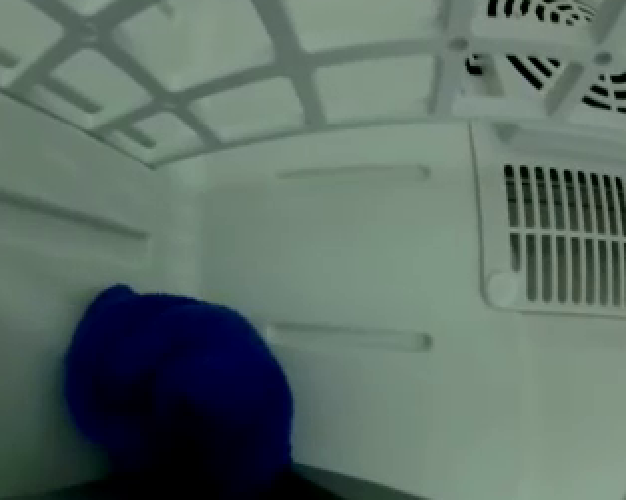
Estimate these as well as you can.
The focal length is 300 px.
Find the distance between the bunched blue cloth at x=176, y=389 and the camera. 7.3 centimeters
Find the distance between the surface at x=447, y=124 and the camera. 11.4 centimeters
Find the distance between the surface at x=168, y=160 and the camera. 11.0 centimeters
Find the distance between the surface at x=166, y=178 and the camera. 11.9 centimeters
Find the distance between the surface at x=391, y=265 and the camera. 10.8 centimeters
Find the distance between the surface at x=162, y=160 and the camera. 11.0 centimeters
Estimate the camera's range to the surface at x=88, y=158. 8.3 centimeters
